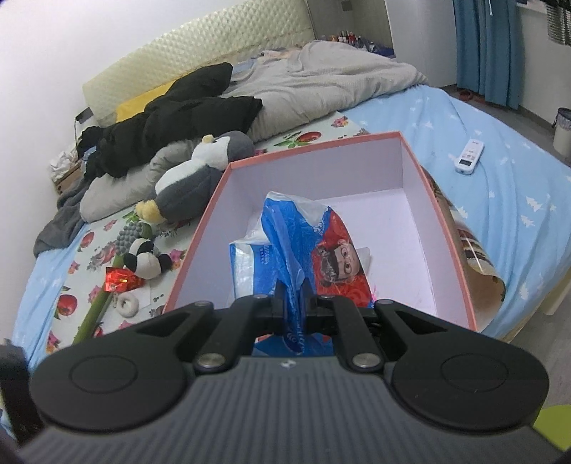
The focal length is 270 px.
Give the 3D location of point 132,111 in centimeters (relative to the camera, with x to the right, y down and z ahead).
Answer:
(-109.8, -77.1, 150.4)

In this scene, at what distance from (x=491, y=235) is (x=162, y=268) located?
586 mm

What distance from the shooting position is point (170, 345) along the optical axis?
64 millimetres

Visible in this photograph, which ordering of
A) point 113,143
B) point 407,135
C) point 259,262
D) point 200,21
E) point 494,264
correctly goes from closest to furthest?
point 259,262 → point 494,264 → point 407,135 → point 113,143 → point 200,21

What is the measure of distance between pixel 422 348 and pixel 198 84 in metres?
1.035

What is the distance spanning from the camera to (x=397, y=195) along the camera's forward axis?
44.4 cm

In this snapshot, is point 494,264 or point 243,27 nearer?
point 494,264

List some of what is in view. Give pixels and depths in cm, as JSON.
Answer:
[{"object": "box", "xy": [321, 157], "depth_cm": 43.3}, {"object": "blue tissue pack", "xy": [303, 243], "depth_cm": 16.5}, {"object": "plush panda", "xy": [143, 262], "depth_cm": 44.1}]

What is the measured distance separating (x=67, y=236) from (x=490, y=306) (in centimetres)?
113.0

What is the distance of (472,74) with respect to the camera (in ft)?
5.188

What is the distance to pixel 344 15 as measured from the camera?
1607 millimetres

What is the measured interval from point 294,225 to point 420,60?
6.949 ft

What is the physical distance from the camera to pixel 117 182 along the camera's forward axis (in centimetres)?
76.3

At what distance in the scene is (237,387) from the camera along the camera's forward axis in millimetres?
51

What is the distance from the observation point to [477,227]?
33.9 cm

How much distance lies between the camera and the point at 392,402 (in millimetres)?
45

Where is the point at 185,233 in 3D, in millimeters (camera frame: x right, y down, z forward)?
(-230, 26, 550)

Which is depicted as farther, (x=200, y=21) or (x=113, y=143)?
(x=200, y=21)
